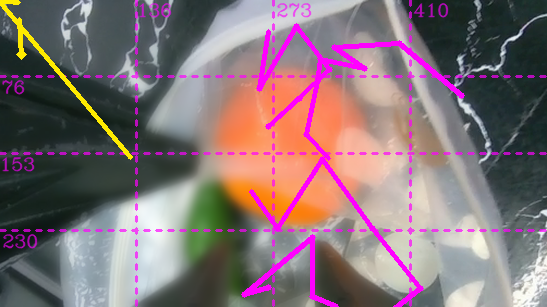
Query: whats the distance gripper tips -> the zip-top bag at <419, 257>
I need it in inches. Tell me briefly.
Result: Something like 5.0 inches.
